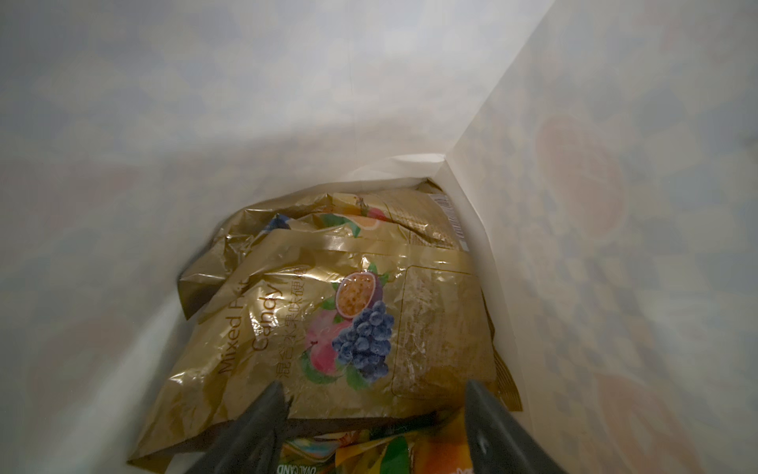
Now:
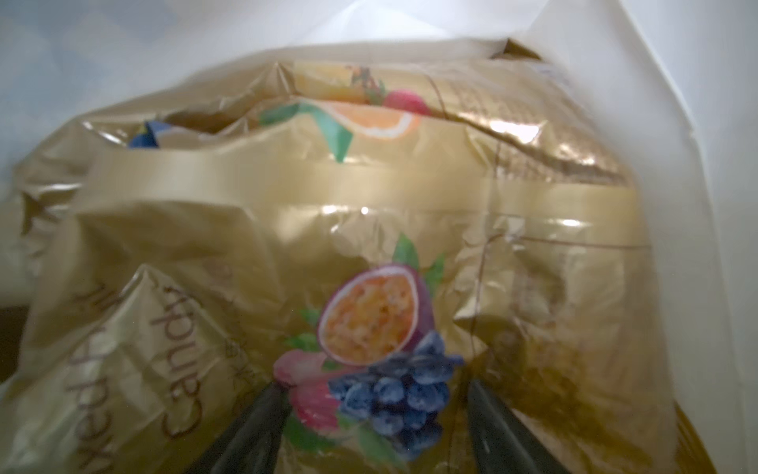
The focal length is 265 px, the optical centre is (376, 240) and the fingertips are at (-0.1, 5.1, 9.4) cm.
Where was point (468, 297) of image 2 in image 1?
[399, 290]
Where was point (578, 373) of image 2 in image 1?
[444, 324]
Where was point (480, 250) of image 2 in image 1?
[404, 271]
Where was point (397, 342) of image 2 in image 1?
[366, 302]
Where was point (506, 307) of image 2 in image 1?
[412, 294]
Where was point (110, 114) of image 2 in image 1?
[256, 207]
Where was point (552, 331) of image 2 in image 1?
[432, 304]
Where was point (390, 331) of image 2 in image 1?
[363, 295]
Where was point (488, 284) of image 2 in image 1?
[405, 284]
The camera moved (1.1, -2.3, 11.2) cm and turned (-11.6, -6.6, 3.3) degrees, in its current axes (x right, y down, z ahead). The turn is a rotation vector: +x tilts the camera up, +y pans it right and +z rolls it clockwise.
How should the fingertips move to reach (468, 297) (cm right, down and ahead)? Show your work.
Same point in image 1: (399, 290)
Lens distortion: small, but non-square pixels can throw off triangulation
Depth by eye ~ 7.8 cm
Right of the camera = (x - centre x) * depth / focal length = (468 - 376) * 7.8 / 265 = 2.7 cm
Down from the camera = (y - centre y) * depth / focal length = (297 - 240) * 7.8 / 265 = 1.7 cm
Offset = (right, down, depth) - fingertips = (2.7, 1.7, 7.8) - (-0.1, 5.1, 9.4) = (2.8, -3.4, -1.6) cm
Between the fingers? no
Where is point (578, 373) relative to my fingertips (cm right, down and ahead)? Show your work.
Same point in image 1: (444, 324)
Lens distortion: small
With the camera's turn undone = (444, 324) rotated by (11.6, 6.6, -3.3) degrees = (477, 265)
Disparity in y = 265 - 373 = -108 px
Pixels from centre = 265 - 240 = 25 px
Depth = (focal length * move down - pixels from centre * move ahead) / disparity = (265 * (-2.3) - 25 * 11.2) / (-108) = (-609.5 - 280) / (-108) = -889.5 / (-108) = 8.2 cm
Right of the camera ~ 6.3 cm
Down from the camera ~ 3.9 cm
Offset = (right, down, depth) - fingertips = (6.3, 3.9, 8.2) - (-0.1, 5.1, 9.4) = (6.4, -1.2, -1.2) cm
Between the fingers? no
